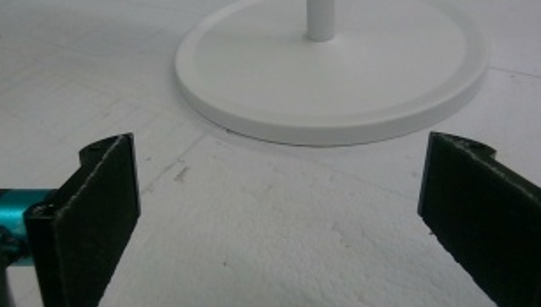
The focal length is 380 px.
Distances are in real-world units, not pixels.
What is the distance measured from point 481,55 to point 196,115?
0.172m

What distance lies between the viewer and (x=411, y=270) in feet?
0.480

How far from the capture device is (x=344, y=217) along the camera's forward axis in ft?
0.545

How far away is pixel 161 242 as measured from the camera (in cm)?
16.3

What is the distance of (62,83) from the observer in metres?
0.275

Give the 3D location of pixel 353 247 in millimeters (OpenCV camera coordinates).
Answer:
(32, 37, 155)

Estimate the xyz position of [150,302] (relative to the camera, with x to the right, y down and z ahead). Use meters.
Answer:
(-0.045, 0.056, 0.143)

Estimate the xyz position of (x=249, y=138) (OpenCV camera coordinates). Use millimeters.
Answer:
(-12, -8, 209)

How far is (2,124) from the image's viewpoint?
0.241m

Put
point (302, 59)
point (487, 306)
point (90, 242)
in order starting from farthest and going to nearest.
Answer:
point (302, 59), point (487, 306), point (90, 242)

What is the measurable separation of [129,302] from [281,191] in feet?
0.259

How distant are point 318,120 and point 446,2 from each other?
6.80 inches

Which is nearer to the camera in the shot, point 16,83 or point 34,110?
point 34,110

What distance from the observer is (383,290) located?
14.2cm

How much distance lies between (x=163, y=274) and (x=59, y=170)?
97mm

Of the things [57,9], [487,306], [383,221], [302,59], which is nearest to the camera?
[487,306]

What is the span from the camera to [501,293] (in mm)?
81

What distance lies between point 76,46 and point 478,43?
310 mm

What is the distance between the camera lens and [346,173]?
0.185 m

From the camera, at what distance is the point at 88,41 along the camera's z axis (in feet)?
1.077

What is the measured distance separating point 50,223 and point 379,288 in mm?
116

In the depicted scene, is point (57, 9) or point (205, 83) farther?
point (57, 9)
